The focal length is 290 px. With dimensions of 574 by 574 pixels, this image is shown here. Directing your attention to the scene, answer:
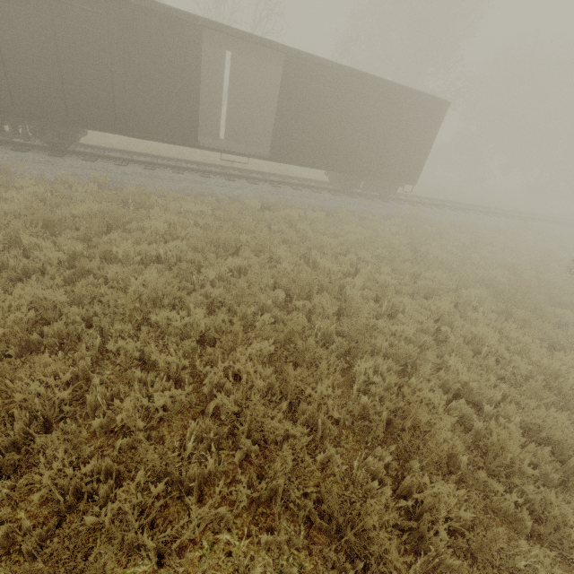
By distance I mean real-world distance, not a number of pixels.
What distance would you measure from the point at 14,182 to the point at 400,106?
13959 mm

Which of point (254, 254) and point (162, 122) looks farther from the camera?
point (162, 122)

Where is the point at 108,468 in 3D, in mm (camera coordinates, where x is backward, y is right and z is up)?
(-2906, -1812, -1839)

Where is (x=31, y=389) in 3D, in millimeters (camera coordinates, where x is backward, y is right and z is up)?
(-3033, -2697, -1085)

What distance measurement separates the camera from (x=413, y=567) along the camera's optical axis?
2369 mm

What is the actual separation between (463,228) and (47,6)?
17.0 m

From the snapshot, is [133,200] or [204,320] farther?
[133,200]

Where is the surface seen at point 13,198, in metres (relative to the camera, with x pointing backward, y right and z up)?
(-7.18, -6.84, 2.21)

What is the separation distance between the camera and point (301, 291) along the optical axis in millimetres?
6438

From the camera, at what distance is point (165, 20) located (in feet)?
28.1

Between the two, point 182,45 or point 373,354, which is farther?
point 182,45

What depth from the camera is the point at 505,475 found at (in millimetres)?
3930

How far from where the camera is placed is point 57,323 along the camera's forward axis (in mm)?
4168

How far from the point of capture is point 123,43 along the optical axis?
855 cm

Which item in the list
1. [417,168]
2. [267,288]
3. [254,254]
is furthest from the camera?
[417,168]

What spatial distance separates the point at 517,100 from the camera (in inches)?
1142

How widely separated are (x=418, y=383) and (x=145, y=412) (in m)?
3.94

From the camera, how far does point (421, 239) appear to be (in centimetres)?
1177

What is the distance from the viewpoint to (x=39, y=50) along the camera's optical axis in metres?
8.12

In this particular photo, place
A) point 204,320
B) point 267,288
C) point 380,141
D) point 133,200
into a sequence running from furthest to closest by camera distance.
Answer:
point 380,141, point 133,200, point 267,288, point 204,320

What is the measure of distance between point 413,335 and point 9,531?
6.24 metres
